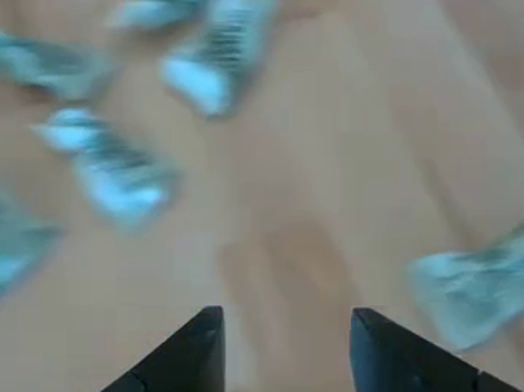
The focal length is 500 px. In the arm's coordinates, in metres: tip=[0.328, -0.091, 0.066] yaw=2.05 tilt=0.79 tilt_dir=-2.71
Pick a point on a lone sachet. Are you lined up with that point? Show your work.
Lone sachet: pixel (487, 278)
Spot straight below the gripper: (268, 379)
Offset right in the image ~ 0.080 m
Offset up in the image ~ 0.034 m
Image right, in the arm's axes = (cos(yaw), sin(yaw)) = (cos(2.05), sin(2.05)) = (-0.461, 0.887)
Image up, in the arm's axes = (-sin(yaw), cos(yaw)) = (-0.887, -0.461)
Move = offset right * image right + offset up * image up = 0.080 * (-0.461, 0.887) + 0.034 * (-0.887, -0.461) = (-0.067, 0.055) m
Target = tip + move = (0.328, -0.091) + (-0.067, 0.055) = (0.261, -0.036) m
Length of the move = sqrt((-0.067)**2 + 0.055**2) = 0.087 m
Lined up (within 0.02 m)? 0.087 >= 0.02, so no
